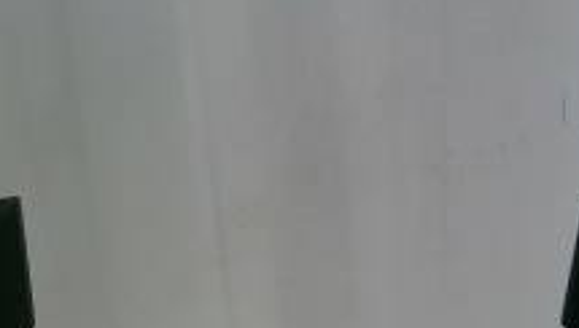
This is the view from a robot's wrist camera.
- So which is further, pixel <550, 30> or pixel <6, 267>?
A) pixel <6, 267>
B) pixel <550, 30>
- B
- what is distance of pixel <165, 237> to the camera
A) 28.1 centimeters
B) 14.9 centimeters
- A
- What's the z-distance of pixel <284, 87> from the camera?
A) 13.3 centimeters
B) 3.2 centimeters
C) 27.0 centimeters
D) 6.5 centimeters
- C
- Range to pixel <257, 60>?
A) 26.6 centimeters
B) 41.9 centimeters
- A
